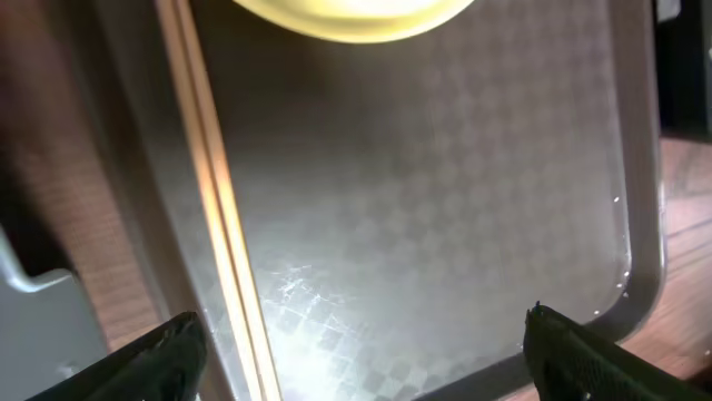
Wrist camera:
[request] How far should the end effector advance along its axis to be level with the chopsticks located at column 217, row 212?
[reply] 7.8 cm
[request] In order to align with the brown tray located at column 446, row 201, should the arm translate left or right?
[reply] right
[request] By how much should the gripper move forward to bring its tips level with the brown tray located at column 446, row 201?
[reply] 11.6 cm
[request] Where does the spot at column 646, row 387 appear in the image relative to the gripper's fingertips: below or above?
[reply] below
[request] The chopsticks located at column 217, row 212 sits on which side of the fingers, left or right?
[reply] left
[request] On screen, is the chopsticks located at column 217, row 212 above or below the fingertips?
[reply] above
